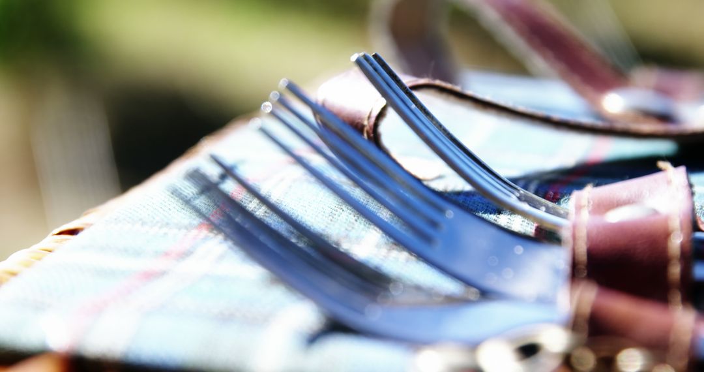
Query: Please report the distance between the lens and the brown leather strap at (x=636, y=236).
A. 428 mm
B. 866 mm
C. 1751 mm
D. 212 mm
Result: D
